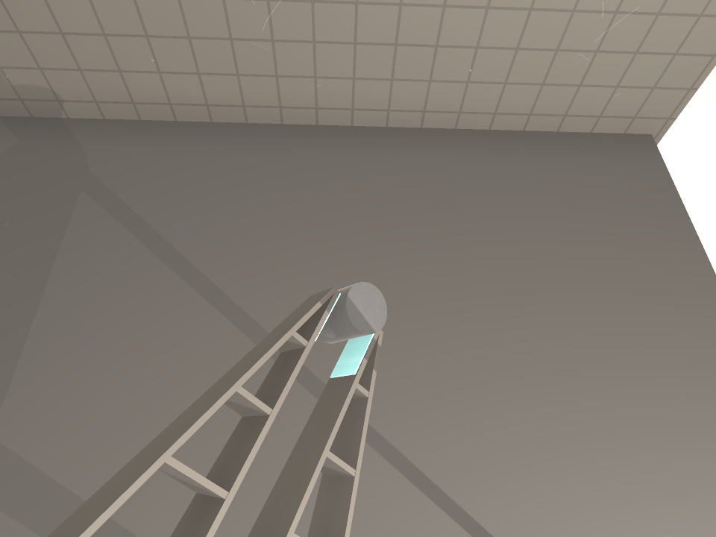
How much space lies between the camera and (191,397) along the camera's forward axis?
29.7 centimetres

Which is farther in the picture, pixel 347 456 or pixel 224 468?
pixel 347 456

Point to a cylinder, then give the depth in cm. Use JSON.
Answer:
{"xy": [355, 314], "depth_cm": 19.0}

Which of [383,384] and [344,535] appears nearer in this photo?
[344,535]

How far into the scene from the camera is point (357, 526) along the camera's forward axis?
0.264 m

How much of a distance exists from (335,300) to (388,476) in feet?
0.450

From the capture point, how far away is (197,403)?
0.164 m

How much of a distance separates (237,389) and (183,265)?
212 millimetres

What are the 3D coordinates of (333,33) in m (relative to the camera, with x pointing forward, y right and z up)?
(0.356, -0.017, 0.169)

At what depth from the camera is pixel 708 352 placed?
327 millimetres

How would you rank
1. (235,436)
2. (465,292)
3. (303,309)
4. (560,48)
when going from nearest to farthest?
1. (235,436)
2. (303,309)
3. (465,292)
4. (560,48)

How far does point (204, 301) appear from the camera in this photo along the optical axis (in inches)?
13.06

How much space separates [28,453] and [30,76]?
11.17 inches

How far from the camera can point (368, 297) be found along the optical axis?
197mm

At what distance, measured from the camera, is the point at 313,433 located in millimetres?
183

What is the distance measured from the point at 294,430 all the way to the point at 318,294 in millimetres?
126

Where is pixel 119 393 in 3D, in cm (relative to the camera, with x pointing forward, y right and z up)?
(29.7, -14.2, -7.5)

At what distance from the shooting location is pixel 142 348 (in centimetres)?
31.2
